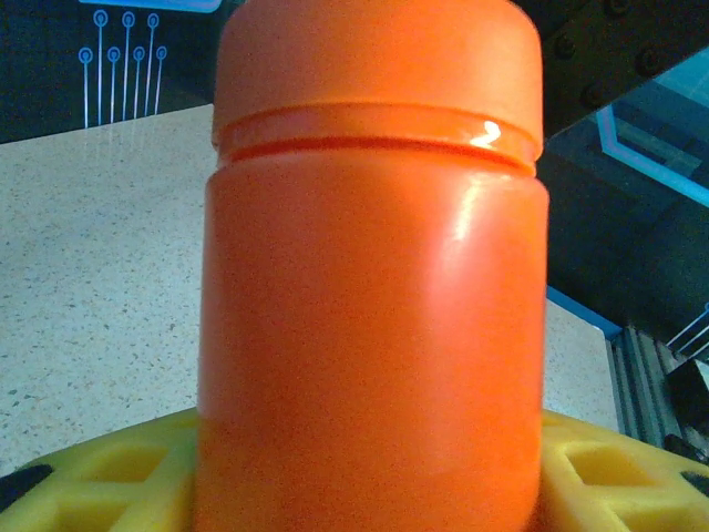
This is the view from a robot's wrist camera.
What is the Euclidean distance between the bottle at (371, 289) and the point at (126, 53), in centimetres? Return JSON.
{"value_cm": 60.2}

Would you say the bottle at (371, 289) sits under 2 cm away from the camera? Return JSON.
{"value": false}

Say the depth of the point at (698, 287). I need it in centimetres. Return JSON.
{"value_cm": 59.4}

What is the true 3D distance from the point at (638, 54) to the point at (698, 287), in centimetres? Return JSON.
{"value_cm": 64.7}

How far away does the point at (609, 126) sit from the point where this was shot, in centimetres? Return JSON.
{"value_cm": 55.6}

Camera-to-point at (157, 195) range, in centimetres? Return JSON.
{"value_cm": 47.1}

How far is the point at (609, 126) from the point at (157, 195), in centimetres? Return JSON.
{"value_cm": 56.4}

